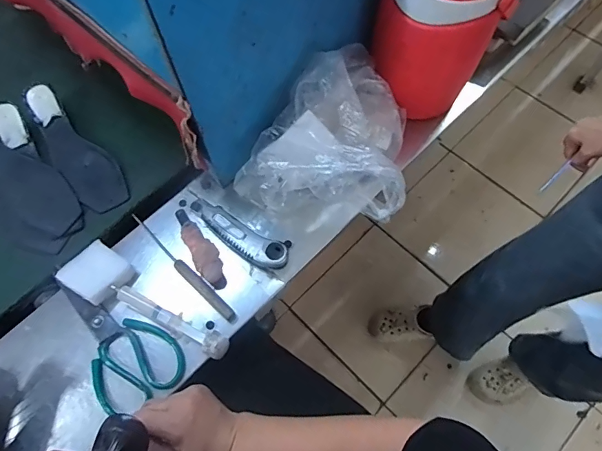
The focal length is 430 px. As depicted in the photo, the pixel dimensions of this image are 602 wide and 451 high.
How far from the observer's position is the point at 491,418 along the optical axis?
3.998 ft

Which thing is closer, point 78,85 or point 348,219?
point 348,219

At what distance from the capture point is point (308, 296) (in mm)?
1386

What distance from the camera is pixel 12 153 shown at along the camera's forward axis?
2.085 feet

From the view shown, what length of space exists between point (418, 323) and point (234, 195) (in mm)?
832

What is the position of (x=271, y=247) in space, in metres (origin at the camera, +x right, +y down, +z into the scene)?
(-0.038, 0.028, 0.542)

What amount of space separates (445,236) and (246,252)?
48.79 inches

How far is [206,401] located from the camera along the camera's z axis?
47.9 centimetres

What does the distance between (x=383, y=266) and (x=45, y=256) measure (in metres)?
1.05

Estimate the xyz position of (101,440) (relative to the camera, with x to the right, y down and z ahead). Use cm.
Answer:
(-18.9, 20.4, 40.6)

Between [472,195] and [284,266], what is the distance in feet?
3.93

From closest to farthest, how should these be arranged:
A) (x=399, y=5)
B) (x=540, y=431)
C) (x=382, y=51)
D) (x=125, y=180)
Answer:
(x=399, y=5), (x=382, y=51), (x=125, y=180), (x=540, y=431)

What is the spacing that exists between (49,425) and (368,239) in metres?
1.10

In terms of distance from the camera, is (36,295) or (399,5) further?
(36,295)

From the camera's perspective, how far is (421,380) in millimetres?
1280

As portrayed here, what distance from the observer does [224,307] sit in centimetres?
51.9

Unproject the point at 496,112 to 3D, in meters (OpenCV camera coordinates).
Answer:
(0.740, -0.427, 1.650)

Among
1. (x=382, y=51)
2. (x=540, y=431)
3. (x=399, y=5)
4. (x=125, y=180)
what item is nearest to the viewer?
(x=399, y=5)

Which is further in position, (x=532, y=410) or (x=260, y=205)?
(x=532, y=410)

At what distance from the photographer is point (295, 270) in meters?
0.55

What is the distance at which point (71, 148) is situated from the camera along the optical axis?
2.106 feet

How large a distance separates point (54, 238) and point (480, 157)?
1403mm

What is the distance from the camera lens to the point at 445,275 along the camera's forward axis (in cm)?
157.0
